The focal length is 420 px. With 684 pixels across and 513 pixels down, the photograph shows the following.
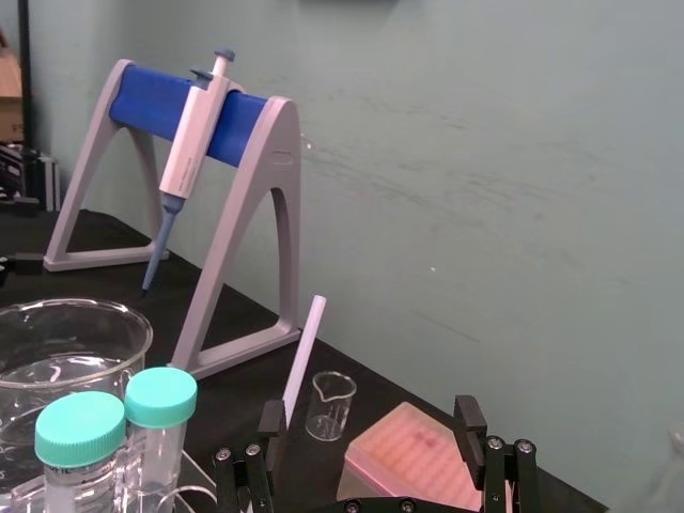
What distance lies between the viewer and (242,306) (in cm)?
57.2

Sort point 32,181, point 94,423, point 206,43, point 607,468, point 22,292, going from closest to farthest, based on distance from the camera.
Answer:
point 94,423
point 22,292
point 607,468
point 206,43
point 32,181

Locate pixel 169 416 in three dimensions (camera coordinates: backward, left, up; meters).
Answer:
(-0.202, 0.085, -0.074)

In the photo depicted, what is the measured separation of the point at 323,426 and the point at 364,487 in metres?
0.079

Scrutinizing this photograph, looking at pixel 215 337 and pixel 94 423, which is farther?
pixel 215 337

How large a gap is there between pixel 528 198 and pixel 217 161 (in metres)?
0.702

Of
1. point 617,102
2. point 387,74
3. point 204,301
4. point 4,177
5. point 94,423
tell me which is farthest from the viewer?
point 4,177

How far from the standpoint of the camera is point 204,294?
0.388 metres

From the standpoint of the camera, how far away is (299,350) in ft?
0.738

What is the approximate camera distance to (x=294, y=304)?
0.501 metres

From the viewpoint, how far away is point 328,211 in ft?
2.722

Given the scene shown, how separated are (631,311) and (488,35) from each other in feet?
1.432

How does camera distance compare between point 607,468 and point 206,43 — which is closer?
point 607,468

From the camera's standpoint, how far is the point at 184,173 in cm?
39.7

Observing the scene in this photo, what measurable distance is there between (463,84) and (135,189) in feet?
3.433

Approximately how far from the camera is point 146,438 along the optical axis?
7.99 inches

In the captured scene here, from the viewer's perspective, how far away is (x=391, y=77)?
709mm

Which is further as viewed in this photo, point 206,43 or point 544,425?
point 206,43

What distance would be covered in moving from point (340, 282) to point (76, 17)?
3.998 ft

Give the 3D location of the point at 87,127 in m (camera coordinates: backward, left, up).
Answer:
(-1.350, 0.839, 0.439)

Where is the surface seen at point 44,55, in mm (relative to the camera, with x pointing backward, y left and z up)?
(-1444, 1045, 721)

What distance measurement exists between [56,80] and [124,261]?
1.229m

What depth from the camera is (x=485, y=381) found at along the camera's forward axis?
0.690 meters
